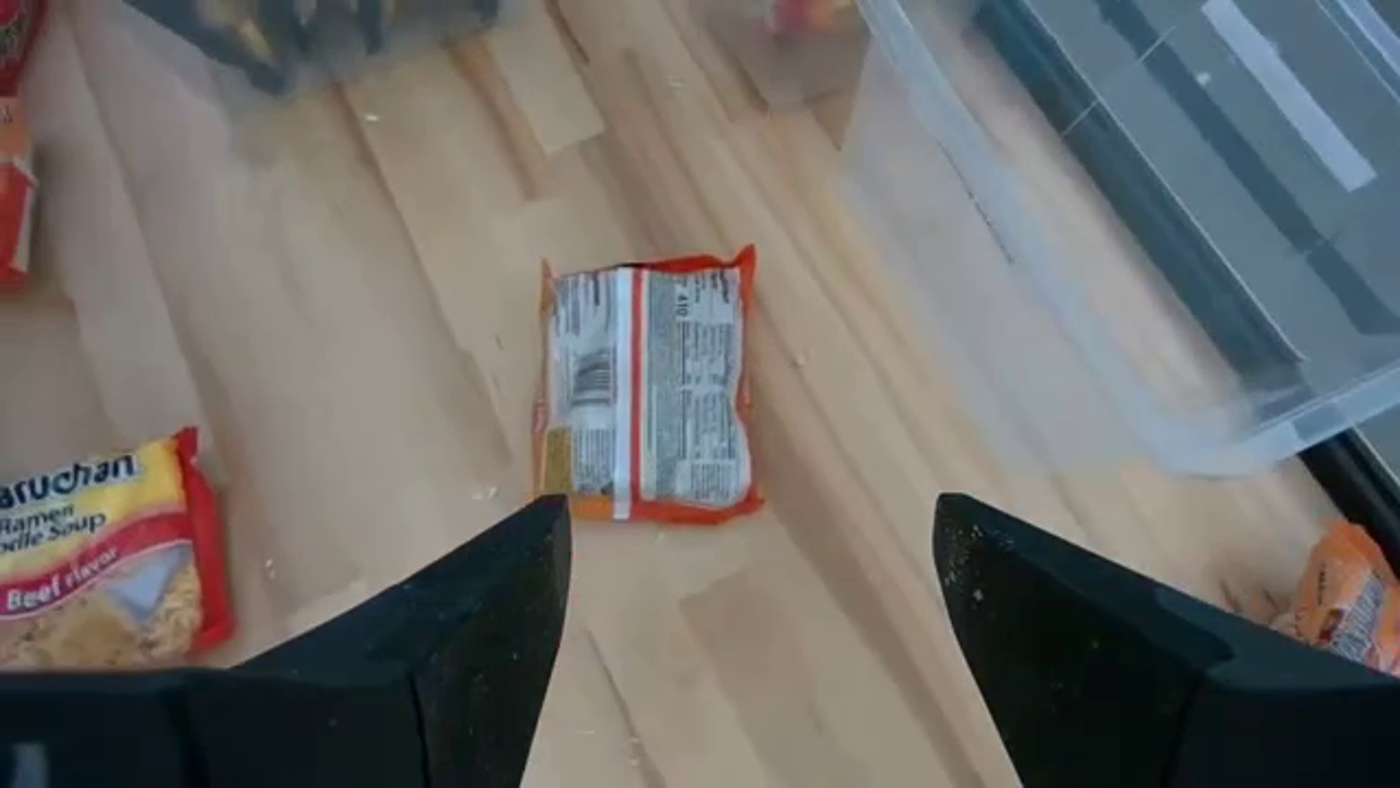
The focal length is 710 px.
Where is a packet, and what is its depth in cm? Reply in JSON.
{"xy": [644, 408], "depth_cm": 35.6}
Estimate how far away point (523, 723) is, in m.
0.083
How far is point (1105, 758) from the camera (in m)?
0.070
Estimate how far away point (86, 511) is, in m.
0.339
